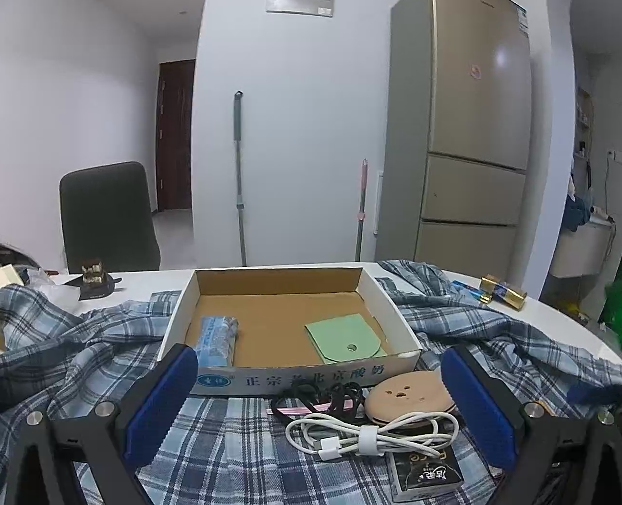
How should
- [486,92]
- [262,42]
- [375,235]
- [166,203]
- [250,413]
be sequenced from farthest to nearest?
[166,203] > [375,235] > [262,42] > [486,92] > [250,413]

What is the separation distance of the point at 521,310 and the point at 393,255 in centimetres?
94.3

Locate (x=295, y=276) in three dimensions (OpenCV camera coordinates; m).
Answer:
(-0.022, 0.033, 0.408)

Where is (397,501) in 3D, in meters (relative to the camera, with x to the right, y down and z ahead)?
(0.059, 0.173, 0.144)

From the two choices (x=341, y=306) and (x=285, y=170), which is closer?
(x=341, y=306)

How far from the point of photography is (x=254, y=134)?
1317 mm

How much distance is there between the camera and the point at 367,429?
0.177 meters

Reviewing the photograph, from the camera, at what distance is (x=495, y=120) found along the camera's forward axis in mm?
911

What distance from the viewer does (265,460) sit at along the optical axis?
0.576 feet

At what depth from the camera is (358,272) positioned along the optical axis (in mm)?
421

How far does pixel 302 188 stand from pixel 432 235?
0.679 meters

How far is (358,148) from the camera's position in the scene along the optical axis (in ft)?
4.611

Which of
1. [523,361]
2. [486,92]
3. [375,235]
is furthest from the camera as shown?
[375,235]

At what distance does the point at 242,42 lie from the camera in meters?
1.142

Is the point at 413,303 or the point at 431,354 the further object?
the point at 413,303

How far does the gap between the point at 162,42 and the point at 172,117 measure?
1.190m

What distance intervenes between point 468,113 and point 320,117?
70.4cm

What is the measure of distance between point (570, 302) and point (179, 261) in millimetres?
3457

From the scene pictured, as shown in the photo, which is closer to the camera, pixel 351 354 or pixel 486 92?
pixel 351 354

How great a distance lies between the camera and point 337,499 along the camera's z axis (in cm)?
15.0

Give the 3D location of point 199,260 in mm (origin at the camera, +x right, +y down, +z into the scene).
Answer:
(-595, 42, 1492)

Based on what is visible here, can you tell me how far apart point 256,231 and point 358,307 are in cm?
115.5

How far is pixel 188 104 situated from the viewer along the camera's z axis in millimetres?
3405
